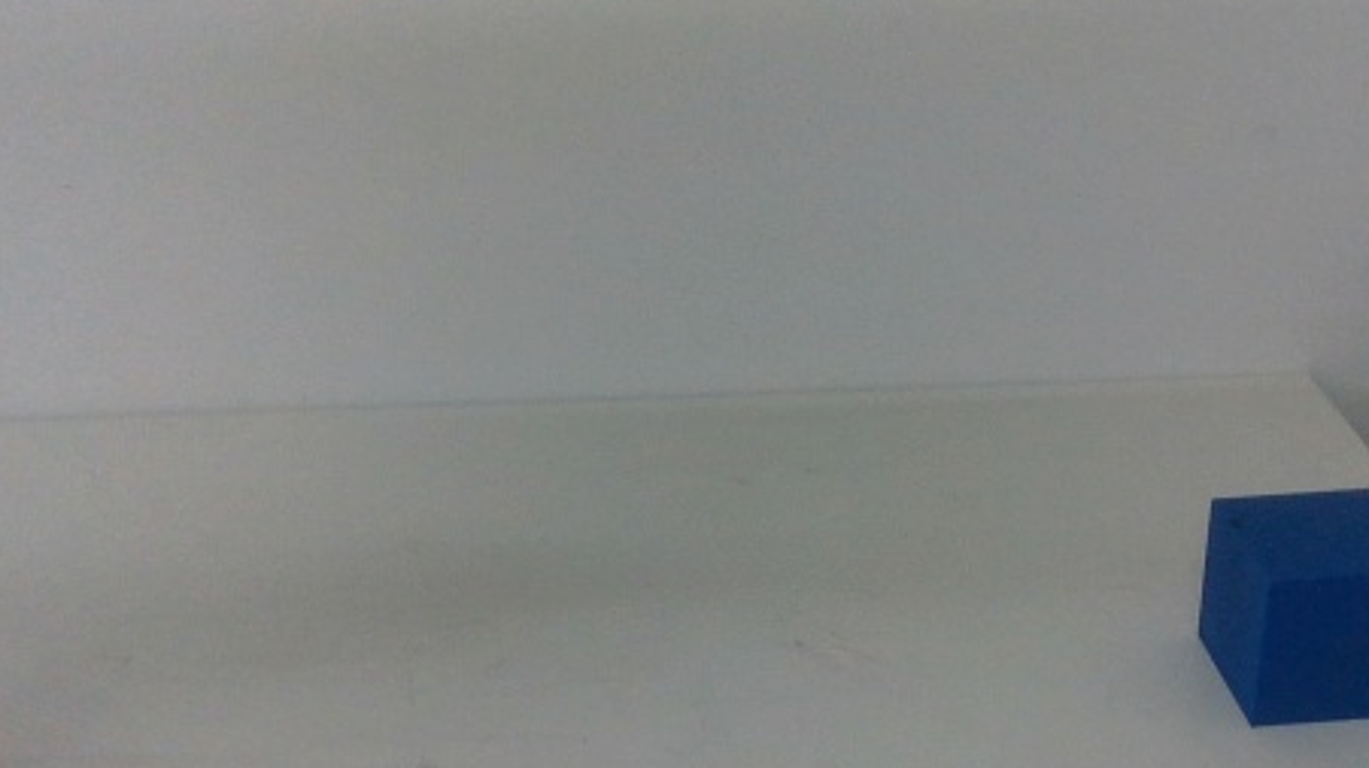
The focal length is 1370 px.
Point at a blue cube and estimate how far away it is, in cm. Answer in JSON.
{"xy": [1318, 572], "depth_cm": 37.8}
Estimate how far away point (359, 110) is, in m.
0.60
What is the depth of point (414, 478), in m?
0.59
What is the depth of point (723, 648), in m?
0.46
